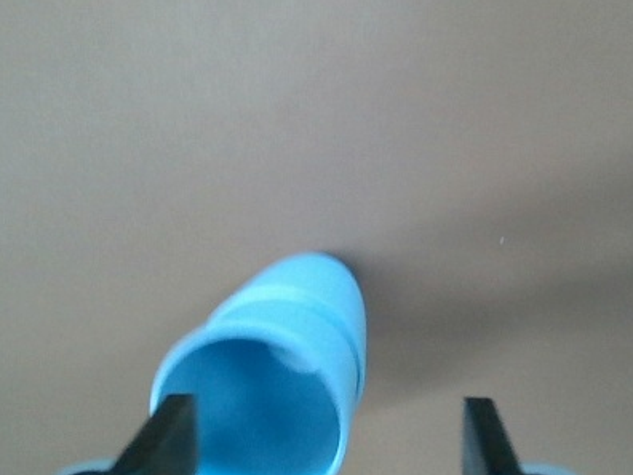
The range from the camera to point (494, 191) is 356 millimetres.
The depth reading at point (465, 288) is 372 millimetres.
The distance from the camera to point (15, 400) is 440 millimetres.
